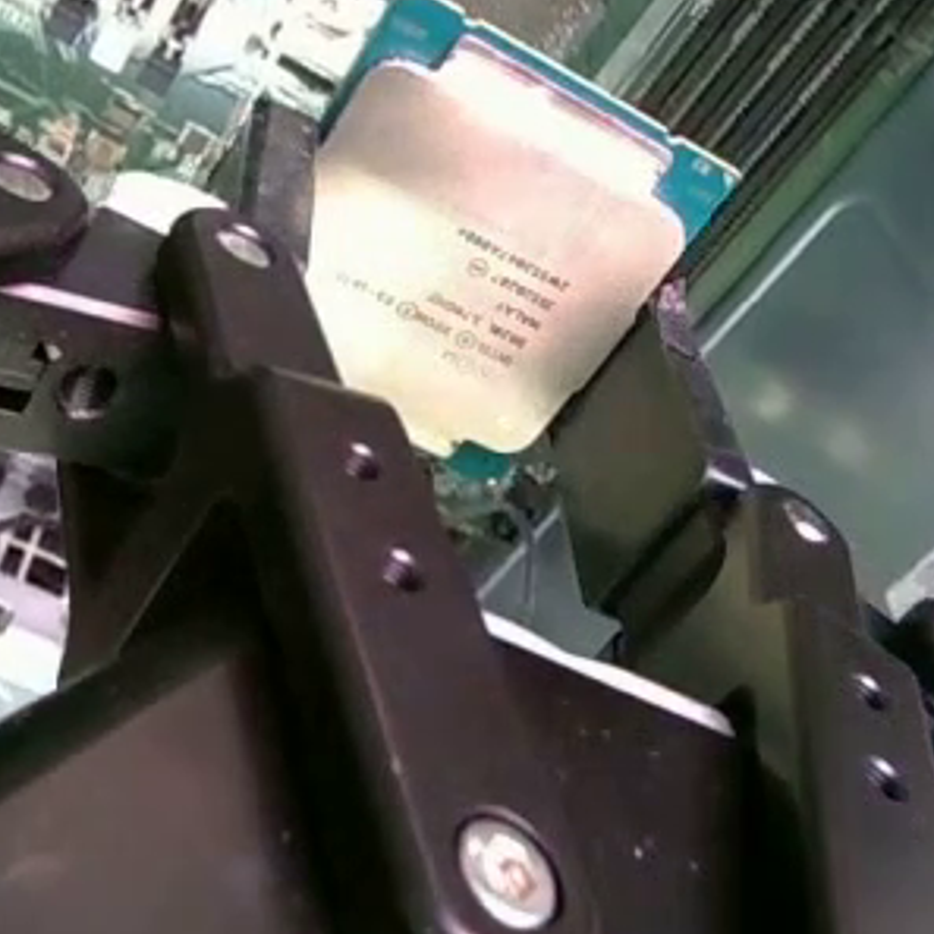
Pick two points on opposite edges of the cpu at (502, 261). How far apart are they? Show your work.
Actual size ≈ 4.2 cm
Endpoints: (320, 153), (620, 332)
Size in pixels = √((620 − 320)² + (332 − 153)²) = 349 px
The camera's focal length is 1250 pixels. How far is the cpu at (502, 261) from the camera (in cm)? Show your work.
Distance from the camera = focal length × actual size ÷ size in pixels = 1250 × 4.2 ÷ 349 = 15.0 cm
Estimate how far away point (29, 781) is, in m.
0.062
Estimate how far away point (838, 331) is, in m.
0.250
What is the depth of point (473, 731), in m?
0.070
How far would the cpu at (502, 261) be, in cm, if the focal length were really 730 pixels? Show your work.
Distance from the camera = focal length × actual size ÷ size in pixels = 730 × 4.2 ÷ 349 = 8.8 cm
